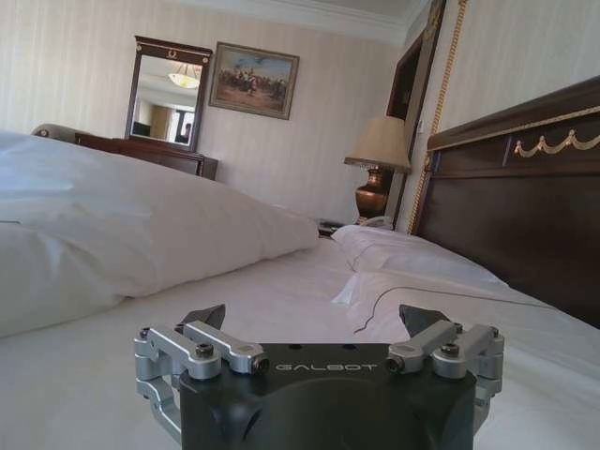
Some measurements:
| depth order point 138,255 vs point 33,217 - farther | Point 138,255 |
| depth order point 71,366 vs point 282,172 - farther | Point 282,172 |
| depth order point 58,252 vs point 260,23 - farther | Point 260,23 |
| 3D distance between point 33,217 and point 158,51 | 356.2 cm |
| point 158,51 depth from viewpoint | 350.4 cm |
| Euclidean distance point 58,252 to point 71,366 | 16.3 cm |
